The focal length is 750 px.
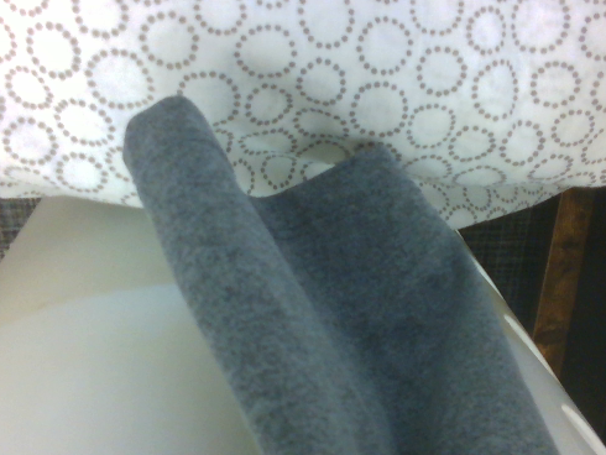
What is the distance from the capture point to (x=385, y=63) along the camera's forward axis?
20.9cm

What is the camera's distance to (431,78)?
212 mm

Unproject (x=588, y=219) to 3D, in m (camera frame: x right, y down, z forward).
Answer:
(0.225, -0.006, 0.594)

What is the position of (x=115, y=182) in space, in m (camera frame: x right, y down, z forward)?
(-0.056, -0.013, 0.225)

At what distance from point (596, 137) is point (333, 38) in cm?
8.5

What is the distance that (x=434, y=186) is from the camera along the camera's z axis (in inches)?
9.76

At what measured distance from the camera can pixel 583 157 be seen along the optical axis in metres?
0.229

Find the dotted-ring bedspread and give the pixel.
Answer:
(402,63)

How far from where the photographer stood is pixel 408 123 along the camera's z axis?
21.6 centimetres

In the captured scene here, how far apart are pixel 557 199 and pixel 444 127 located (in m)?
0.409

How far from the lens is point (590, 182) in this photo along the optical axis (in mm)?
240

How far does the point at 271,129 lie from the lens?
0.216 m

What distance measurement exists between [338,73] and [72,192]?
0.088 meters

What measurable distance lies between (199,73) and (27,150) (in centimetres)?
5.6

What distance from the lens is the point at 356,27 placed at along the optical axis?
0.204 metres
